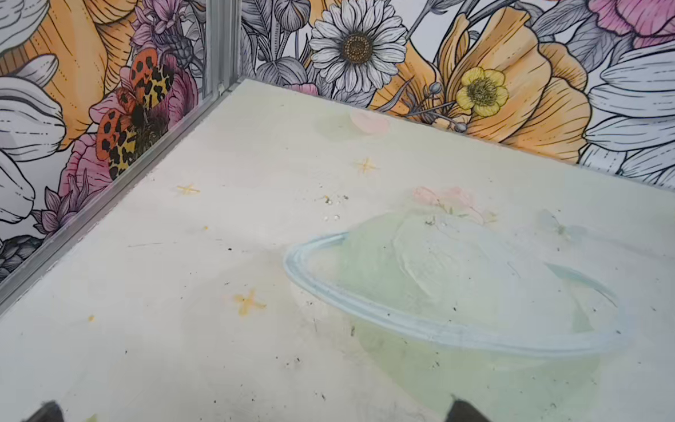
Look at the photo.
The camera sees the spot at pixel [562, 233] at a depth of 42 centimetres.
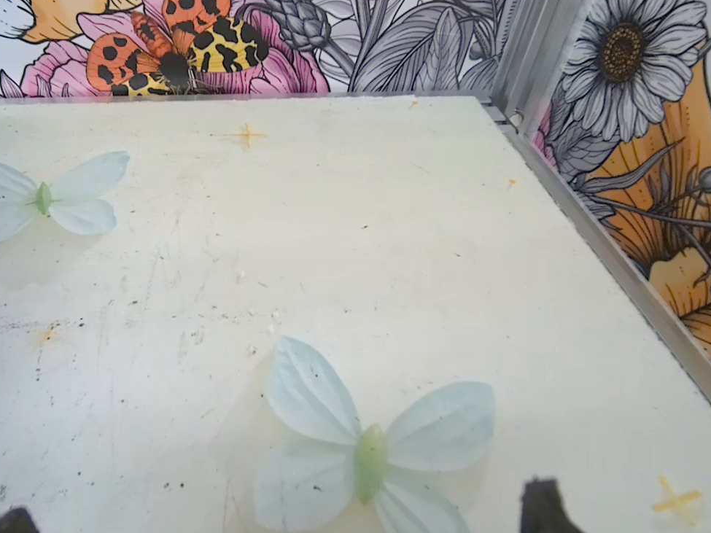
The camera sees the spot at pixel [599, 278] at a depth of 31 centimetres.
